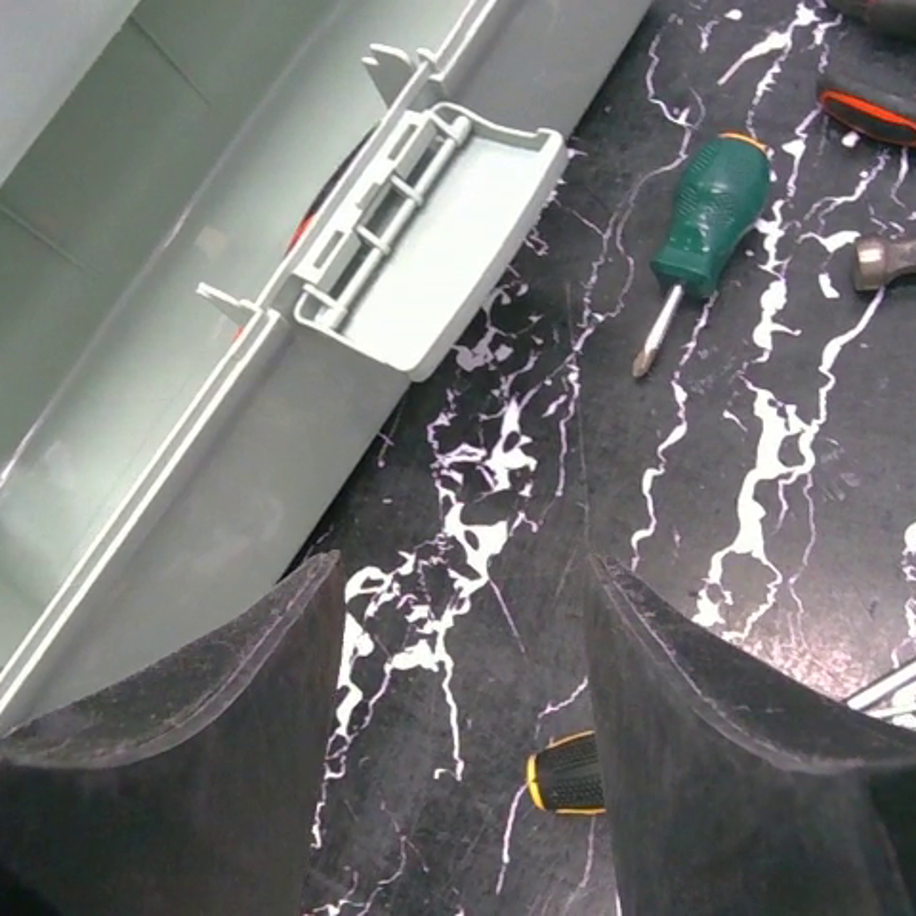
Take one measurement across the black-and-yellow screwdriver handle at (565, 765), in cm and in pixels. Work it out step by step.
Real size ~ 2.4 cm
Edges: (565, 737), (565, 815)
Size in the image = 815 - 737 = 78 px
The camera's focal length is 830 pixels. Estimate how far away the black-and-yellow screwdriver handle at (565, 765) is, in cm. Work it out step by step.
Depth = focal length * real size / size in the image = 830 * 2.4 / 78 = 25.5 cm
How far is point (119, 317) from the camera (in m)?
0.440
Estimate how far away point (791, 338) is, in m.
0.310
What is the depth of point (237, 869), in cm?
8.1
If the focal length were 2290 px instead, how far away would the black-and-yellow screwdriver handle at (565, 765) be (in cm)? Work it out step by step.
Depth = focal length * real size / size in the image = 2290 * 2.4 / 78 = 70.5 cm
